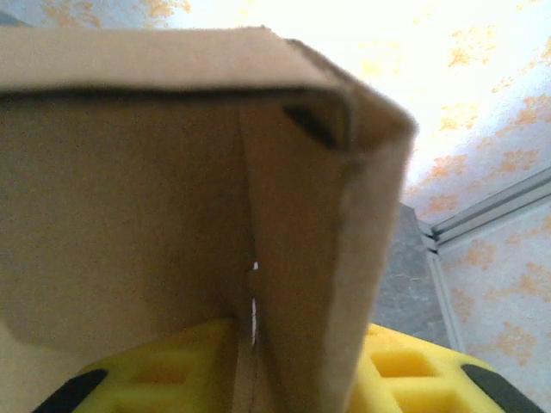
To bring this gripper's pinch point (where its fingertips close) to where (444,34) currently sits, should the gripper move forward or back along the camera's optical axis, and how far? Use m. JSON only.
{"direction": "forward", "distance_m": 0.242}

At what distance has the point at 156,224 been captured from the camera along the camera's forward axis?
8.9cm

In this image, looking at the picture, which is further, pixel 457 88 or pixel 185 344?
pixel 457 88

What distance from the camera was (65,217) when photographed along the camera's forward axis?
0.280 feet

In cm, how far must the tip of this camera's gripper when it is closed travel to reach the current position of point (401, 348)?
3.4

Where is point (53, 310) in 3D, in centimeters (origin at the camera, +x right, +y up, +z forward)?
(-6.6, -3.1, 9.7)

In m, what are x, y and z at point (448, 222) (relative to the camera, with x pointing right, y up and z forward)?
(0.305, -0.034, 0.603)

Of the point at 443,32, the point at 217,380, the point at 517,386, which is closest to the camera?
the point at 217,380

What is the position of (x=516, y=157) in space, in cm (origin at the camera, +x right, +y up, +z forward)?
(34.1, 6.6, 47.8)

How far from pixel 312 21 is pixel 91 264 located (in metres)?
0.314

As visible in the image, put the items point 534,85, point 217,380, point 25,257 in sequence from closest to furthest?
point 217,380 < point 25,257 < point 534,85

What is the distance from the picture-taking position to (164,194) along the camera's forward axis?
0.085m

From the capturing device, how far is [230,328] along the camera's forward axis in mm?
86

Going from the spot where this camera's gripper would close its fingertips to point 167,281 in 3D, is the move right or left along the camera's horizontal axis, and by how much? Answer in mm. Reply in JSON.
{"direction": "left", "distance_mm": 32}

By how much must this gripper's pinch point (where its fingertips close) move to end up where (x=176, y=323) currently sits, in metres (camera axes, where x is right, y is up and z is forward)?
(-0.031, -0.001, 0.007)

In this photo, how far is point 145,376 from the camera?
6.7 centimetres

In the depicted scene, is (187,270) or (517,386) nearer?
(187,270)

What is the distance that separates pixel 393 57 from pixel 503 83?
0.451ft

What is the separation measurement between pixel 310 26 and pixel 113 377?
34.3cm

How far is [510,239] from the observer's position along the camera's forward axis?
52.8cm

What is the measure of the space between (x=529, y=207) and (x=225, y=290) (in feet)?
1.897

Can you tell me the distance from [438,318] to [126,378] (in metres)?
0.489

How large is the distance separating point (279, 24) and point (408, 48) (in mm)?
136

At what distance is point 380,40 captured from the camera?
34.0 centimetres

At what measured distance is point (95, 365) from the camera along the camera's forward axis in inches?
2.62

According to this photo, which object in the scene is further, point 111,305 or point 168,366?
point 111,305

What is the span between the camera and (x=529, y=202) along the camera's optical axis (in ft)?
1.661
